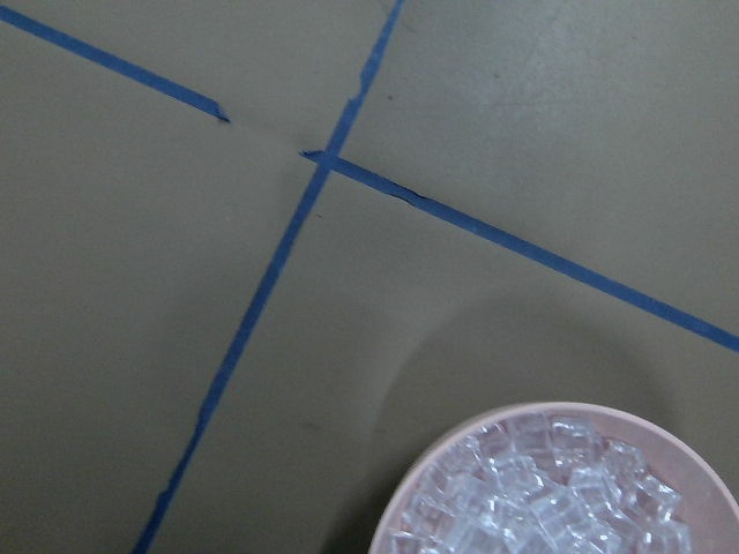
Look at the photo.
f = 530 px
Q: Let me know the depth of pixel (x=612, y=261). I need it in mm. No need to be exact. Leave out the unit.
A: 370
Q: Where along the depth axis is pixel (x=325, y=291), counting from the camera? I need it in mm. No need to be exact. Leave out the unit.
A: 370
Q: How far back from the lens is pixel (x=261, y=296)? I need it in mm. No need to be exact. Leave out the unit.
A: 370
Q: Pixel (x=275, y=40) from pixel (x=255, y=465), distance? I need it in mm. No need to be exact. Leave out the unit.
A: 295
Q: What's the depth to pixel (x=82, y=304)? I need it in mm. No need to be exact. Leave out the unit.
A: 370
